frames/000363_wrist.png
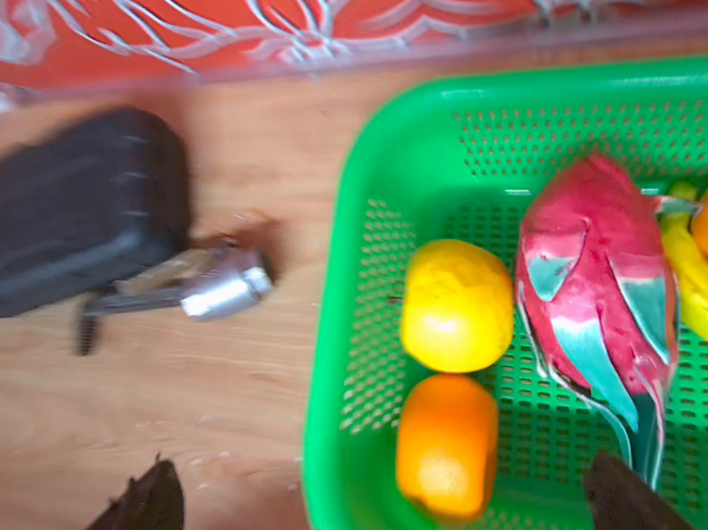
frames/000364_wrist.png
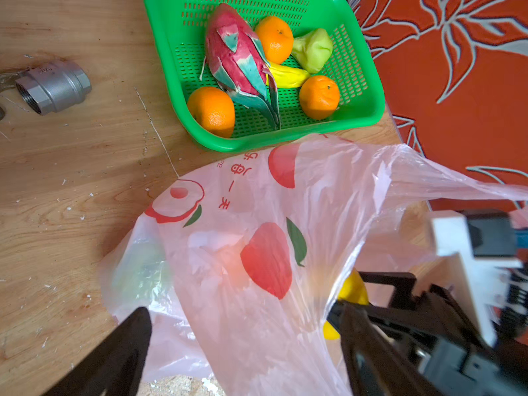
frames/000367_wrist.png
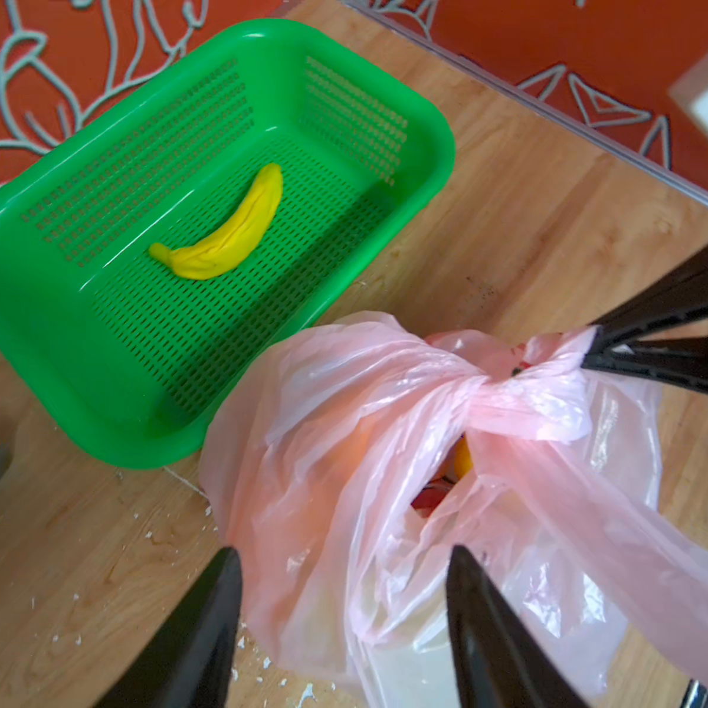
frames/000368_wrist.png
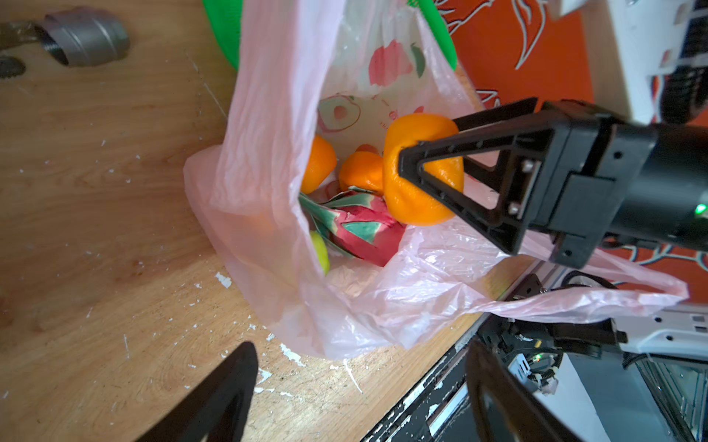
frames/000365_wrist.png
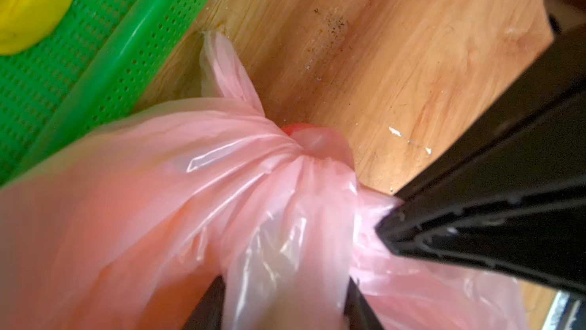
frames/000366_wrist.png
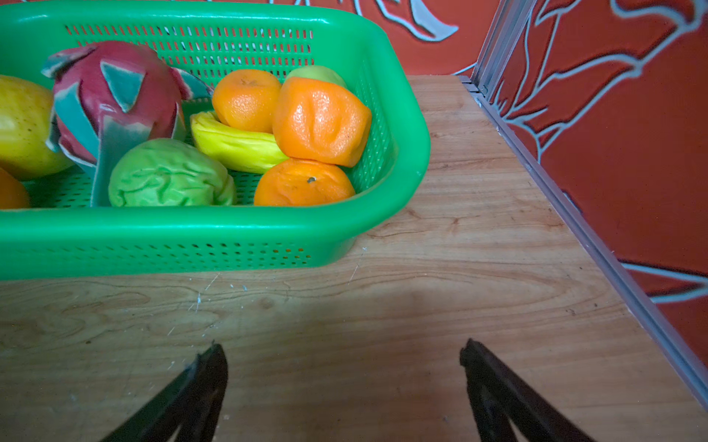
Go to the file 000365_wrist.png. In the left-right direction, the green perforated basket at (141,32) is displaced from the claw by 3.5 inches left.
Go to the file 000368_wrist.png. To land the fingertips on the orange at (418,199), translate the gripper 1.8 inches right, 0.5 inches up and 4.3 inches forward.
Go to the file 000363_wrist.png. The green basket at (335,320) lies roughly 6.8 inches from the fingertips.
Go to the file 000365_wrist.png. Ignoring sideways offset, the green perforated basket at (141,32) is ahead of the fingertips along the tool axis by 4.7 inches.
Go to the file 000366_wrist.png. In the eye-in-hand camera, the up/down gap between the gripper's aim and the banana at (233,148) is 1.6 inches up.
